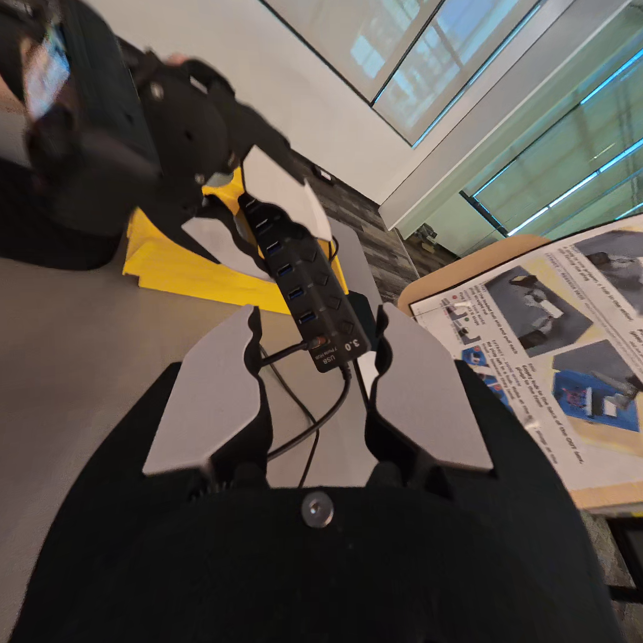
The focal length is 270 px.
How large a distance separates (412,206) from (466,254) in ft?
7.620

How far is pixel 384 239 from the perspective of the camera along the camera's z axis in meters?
3.165

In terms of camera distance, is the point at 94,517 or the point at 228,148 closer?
the point at 94,517

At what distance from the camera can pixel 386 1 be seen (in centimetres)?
204.0

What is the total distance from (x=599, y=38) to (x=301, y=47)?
98.71 inches

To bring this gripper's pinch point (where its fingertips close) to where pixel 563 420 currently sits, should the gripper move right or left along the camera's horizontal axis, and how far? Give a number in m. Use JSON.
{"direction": "right", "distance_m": 0.285}

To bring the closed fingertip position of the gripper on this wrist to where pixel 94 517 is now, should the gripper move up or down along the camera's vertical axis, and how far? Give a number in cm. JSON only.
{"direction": "down", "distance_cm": 4.5}

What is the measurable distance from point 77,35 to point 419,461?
17.9 centimetres

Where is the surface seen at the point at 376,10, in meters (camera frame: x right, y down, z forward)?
(0.422, -2.381, 2.068)

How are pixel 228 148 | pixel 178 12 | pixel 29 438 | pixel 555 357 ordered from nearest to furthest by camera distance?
pixel 228 148
pixel 29 438
pixel 555 357
pixel 178 12

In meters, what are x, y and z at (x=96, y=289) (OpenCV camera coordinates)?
(-0.259, -0.036, 0.311)

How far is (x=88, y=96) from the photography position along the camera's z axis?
83 millimetres

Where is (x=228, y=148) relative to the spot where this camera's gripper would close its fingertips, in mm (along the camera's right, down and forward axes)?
(-54, -97, 17)

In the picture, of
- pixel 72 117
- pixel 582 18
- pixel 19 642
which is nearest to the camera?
pixel 19 642

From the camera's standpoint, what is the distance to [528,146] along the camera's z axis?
3.408 m

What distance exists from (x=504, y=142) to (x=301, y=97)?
210.8cm

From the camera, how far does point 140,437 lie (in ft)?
0.221

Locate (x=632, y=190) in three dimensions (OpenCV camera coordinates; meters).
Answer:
(5.210, -2.189, 4.515)

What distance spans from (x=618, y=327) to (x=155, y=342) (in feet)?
1.807

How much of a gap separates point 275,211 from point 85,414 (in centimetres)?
25.5

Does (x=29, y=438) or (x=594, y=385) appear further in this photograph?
(x=594, y=385)

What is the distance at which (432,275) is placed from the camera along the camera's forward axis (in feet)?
1.508

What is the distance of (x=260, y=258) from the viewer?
0.749 ft

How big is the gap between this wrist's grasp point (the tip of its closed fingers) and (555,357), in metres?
0.356

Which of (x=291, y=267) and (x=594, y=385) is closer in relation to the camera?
(x=291, y=267)

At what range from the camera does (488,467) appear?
61 mm

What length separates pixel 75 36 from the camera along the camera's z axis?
9.7cm
